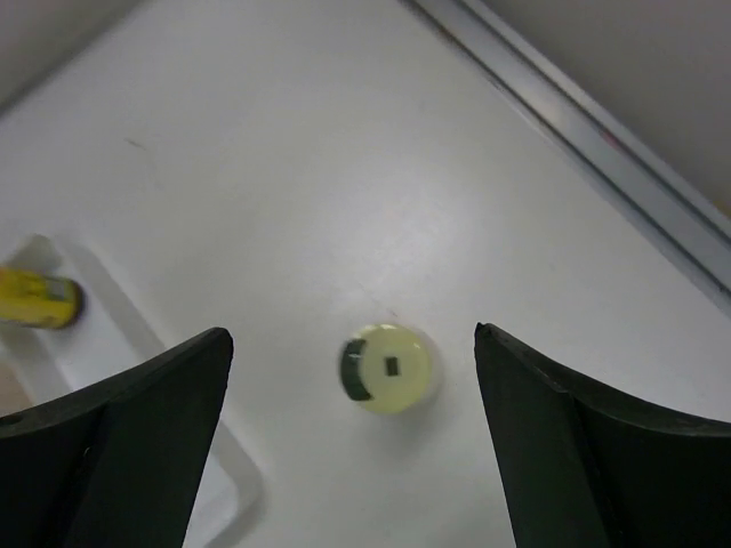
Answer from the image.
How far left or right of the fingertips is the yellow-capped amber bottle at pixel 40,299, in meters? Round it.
0.24 left
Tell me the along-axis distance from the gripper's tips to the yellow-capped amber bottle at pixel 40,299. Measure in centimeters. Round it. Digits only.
12
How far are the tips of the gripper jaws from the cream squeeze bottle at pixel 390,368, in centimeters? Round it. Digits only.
8
